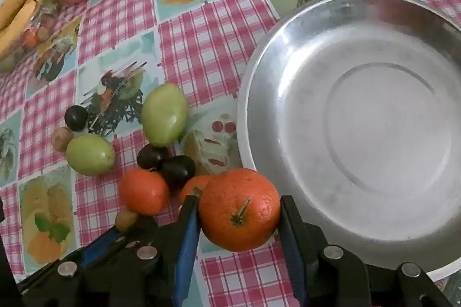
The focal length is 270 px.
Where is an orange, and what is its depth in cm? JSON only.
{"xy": [238, 204], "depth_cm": 10.4}
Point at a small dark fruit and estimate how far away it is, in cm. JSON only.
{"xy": [149, 159], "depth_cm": 20.4}
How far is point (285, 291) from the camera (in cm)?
16.5
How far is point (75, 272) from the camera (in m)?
0.063
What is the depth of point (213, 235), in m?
0.107
